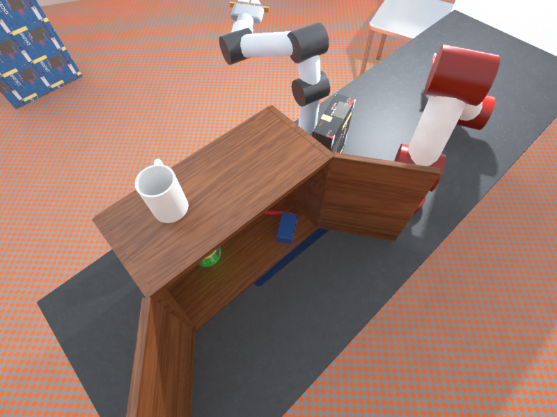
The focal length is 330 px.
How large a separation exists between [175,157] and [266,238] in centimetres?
123.7

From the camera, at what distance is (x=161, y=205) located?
0.567 metres

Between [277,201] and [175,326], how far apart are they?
0.326 meters

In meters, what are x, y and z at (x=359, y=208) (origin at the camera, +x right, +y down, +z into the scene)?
(0.203, -0.001, 0.840)

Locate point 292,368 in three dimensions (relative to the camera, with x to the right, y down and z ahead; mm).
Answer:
(34, 379, 792)

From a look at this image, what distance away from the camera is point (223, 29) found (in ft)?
8.570

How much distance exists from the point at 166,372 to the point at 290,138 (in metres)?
0.516

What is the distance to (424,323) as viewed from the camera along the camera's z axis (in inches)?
58.32

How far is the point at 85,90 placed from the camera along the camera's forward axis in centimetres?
227.8

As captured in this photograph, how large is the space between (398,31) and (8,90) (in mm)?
2363

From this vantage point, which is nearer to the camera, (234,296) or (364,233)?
(234,296)

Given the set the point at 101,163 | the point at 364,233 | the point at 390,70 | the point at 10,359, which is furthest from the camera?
the point at 101,163

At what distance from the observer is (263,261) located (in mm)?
913

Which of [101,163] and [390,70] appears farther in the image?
[101,163]

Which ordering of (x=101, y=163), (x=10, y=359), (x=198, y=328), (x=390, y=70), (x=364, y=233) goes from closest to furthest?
(x=198, y=328), (x=364, y=233), (x=390, y=70), (x=10, y=359), (x=101, y=163)

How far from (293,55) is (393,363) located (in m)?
1.253

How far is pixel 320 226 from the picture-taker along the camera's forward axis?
38.07 inches

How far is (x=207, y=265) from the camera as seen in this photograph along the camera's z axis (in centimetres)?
89.8

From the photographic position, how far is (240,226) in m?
0.615

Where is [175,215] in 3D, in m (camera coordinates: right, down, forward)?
(-0.186, 0.012, 0.607)

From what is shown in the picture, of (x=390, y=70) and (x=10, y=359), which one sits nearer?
(x=390, y=70)

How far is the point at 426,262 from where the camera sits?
1625 mm

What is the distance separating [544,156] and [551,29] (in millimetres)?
876
